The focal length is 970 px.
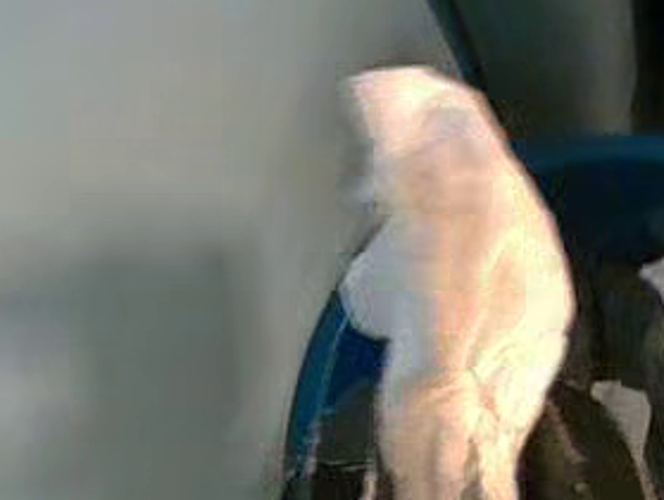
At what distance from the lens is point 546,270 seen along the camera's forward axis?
92mm

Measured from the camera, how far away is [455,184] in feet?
0.313

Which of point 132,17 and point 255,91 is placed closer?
point 132,17

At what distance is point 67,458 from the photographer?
12.17 inches

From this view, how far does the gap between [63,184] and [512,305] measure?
8.12 inches

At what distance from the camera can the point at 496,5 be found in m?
0.427

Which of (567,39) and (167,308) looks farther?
(567,39)

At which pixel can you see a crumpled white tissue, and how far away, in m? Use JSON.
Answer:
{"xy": [448, 241], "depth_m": 0.091}

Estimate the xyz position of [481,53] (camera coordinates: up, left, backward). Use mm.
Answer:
(98, -75, -482)

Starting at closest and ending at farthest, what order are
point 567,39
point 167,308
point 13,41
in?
1. point 13,41
2. point 167,308
3. point 567,39

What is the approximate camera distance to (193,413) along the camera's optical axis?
0.374 meters

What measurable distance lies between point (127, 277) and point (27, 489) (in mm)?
70

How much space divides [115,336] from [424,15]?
8.76 inches

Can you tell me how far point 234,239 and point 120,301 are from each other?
6.4 centimetres

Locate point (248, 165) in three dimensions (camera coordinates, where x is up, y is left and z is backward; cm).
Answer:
(3.1, 3.0, -35.6)

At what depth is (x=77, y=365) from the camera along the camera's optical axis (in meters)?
0.301

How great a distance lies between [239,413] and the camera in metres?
0.410

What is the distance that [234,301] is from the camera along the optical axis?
1.237 feet
